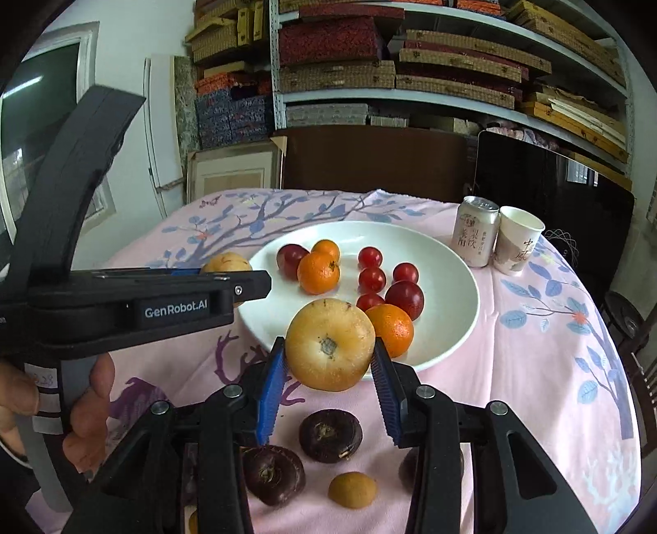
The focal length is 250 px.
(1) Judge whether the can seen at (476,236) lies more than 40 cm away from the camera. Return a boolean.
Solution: false
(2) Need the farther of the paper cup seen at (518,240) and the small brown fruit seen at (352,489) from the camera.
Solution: the paper cup
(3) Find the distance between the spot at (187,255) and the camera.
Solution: 37.2 cm
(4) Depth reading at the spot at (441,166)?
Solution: 91.6 cm
